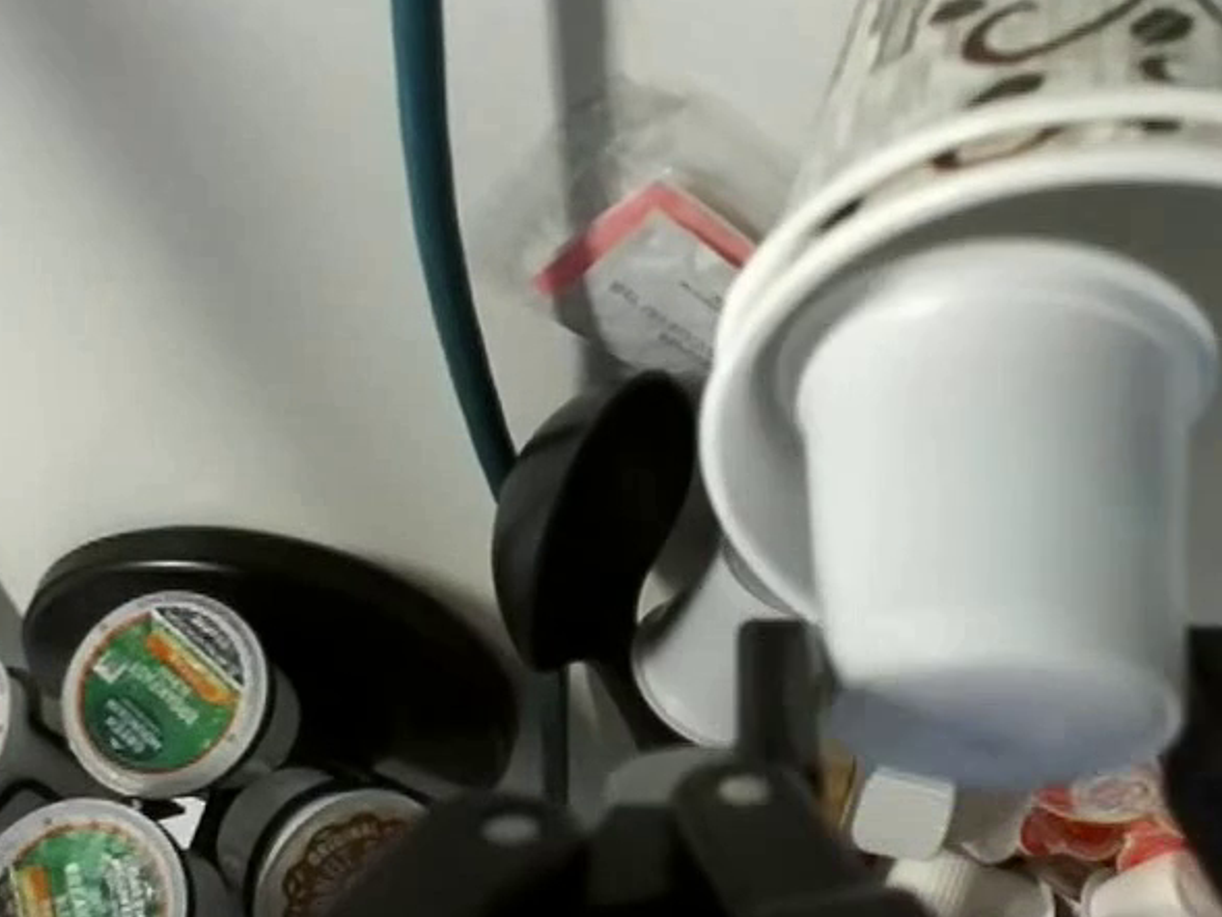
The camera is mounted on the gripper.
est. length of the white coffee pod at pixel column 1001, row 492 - 0.06 m
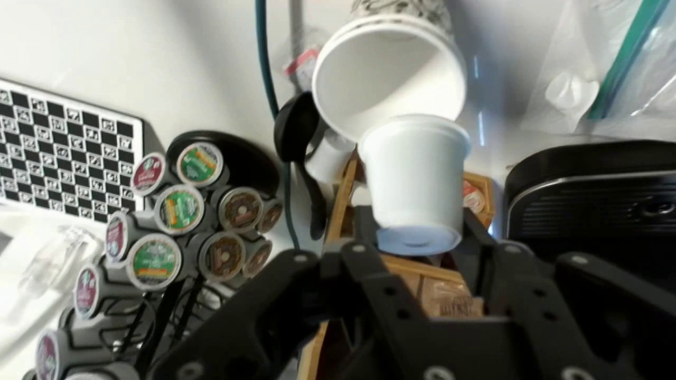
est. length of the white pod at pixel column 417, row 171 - 0.06 m
